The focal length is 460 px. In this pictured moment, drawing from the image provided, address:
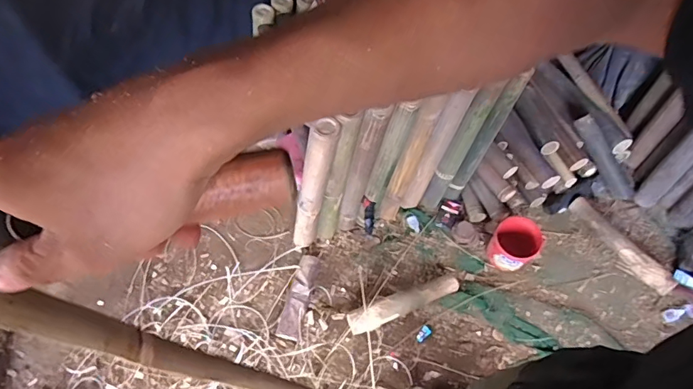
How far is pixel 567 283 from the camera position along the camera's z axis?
147.2 centimetres

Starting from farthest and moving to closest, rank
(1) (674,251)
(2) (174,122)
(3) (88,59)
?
(3) (88,59) > (1) (674,251) > (2) (174,122)

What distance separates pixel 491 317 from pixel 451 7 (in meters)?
1.36

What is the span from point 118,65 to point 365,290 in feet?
4.20

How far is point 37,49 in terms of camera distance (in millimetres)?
1625

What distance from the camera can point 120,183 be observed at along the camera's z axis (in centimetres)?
16.6

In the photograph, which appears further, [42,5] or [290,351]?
[42,5]

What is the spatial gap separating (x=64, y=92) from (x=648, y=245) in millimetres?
2165

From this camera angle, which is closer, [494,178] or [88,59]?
[494,178]

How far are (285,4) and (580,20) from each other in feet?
4.71

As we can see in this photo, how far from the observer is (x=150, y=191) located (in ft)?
0.56

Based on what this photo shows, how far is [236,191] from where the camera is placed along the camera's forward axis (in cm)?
20.9

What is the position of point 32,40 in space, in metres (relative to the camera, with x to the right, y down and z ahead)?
(-1.100, -0.540, 1.601)

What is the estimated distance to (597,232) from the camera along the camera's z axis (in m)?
1.54

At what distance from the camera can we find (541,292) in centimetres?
145.7

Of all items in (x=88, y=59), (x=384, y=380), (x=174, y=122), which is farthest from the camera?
(x=88, y=59)

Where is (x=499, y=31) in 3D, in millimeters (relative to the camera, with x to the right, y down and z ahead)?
(72, -77, 215)

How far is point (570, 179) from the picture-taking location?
1573 millimetres

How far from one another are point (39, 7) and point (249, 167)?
5.823 ft

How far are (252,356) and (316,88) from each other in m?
1.35

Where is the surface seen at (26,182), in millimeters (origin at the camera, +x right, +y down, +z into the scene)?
(-118, -4, 168)

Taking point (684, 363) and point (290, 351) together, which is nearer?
point (684, 363)

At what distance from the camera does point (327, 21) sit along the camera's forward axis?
0.18m
